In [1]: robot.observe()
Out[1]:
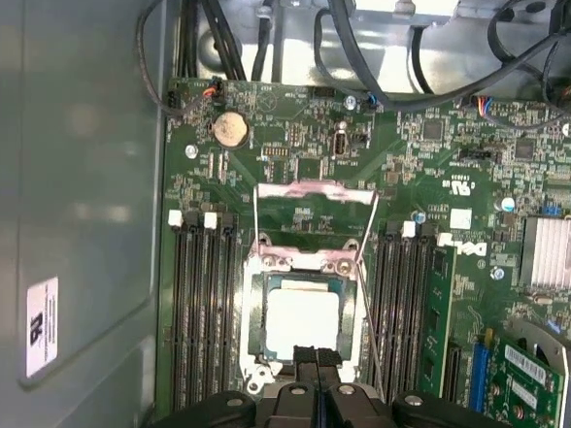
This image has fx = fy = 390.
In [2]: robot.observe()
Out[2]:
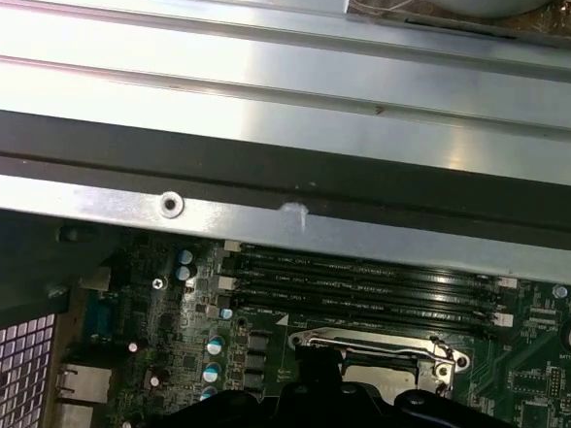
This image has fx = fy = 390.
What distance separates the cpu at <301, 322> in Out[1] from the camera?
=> 9.2 inches
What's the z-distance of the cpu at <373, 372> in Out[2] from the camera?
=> 8.2 inches
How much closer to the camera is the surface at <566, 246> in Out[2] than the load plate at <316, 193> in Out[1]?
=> 6.4 inches
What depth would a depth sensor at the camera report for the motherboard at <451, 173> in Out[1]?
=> 9.3 inches
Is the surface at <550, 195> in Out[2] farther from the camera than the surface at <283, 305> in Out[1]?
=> no
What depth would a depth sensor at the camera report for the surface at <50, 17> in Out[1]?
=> 5.1 inches
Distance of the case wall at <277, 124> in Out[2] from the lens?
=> 9.7 inches
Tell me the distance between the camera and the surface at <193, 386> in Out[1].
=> 9.7 inches
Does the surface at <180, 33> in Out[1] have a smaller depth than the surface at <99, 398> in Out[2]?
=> no
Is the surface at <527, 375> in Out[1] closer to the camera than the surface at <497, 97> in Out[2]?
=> yes
